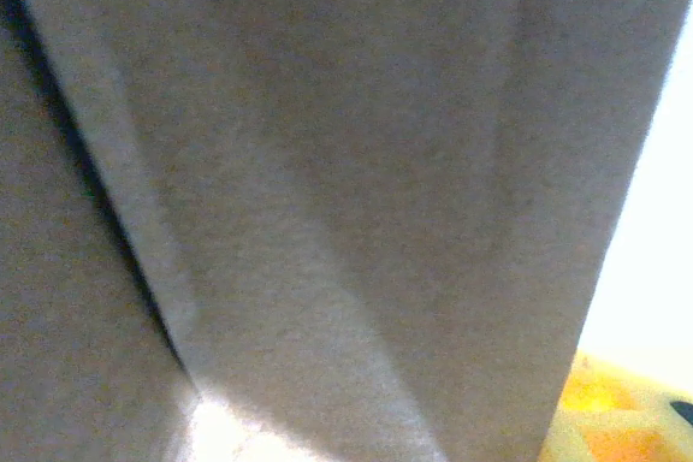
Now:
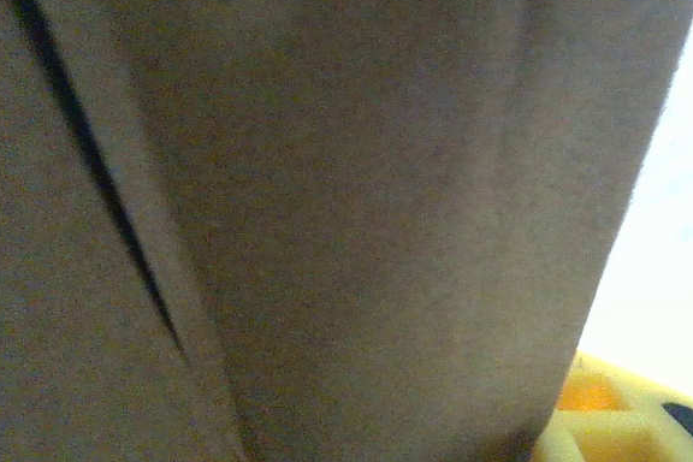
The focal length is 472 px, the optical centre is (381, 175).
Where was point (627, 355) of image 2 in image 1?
out of view
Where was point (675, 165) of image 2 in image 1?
out of view
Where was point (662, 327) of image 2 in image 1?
out of view
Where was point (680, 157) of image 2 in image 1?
out of view
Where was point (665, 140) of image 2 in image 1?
out of view
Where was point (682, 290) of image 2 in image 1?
out of view
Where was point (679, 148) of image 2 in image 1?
out of view
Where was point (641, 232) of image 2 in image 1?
out of view
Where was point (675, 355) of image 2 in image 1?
out of view
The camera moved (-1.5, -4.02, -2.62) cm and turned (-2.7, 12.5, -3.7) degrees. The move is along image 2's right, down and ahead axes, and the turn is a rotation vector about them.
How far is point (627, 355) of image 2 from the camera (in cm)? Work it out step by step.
In image 1: out of view, so can't triangulate
Depth ≈ 24.2 cm
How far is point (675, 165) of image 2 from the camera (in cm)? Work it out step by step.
In image 1: out of view, so can't triangulate
Depth ≈ 17.9 cm
